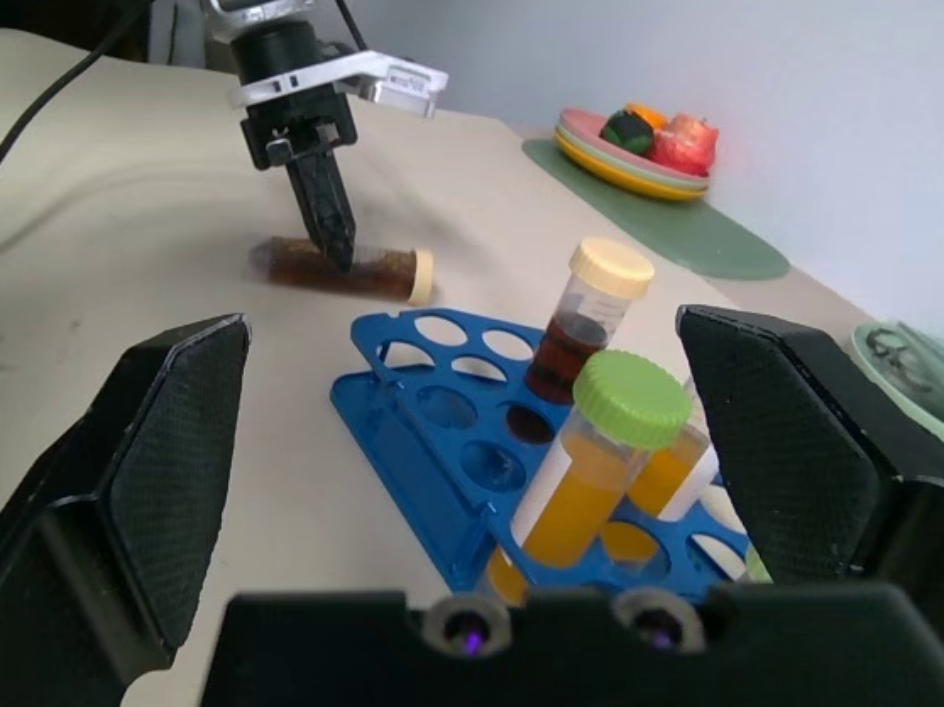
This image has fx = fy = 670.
[request] Width across the green cap, please.
(A) 32 mm
(B) 19 mm
[reply] A
[request] Distance of the green cap from the lens?
(A) 197 mm
(B) 908 mm
(C) 328 mm
(D) 545 mm
[reply] A
